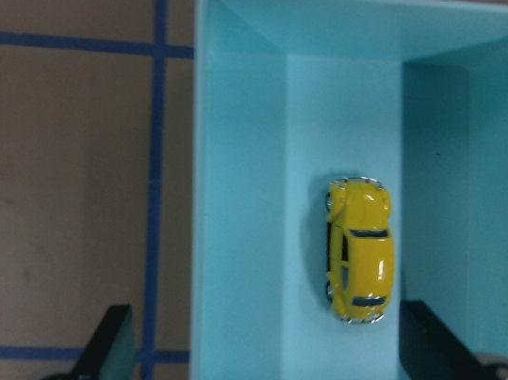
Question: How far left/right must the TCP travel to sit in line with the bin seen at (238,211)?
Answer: left: 0.7 cm

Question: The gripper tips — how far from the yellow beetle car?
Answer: 16.6 cm

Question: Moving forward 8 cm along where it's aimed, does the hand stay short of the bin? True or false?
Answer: true

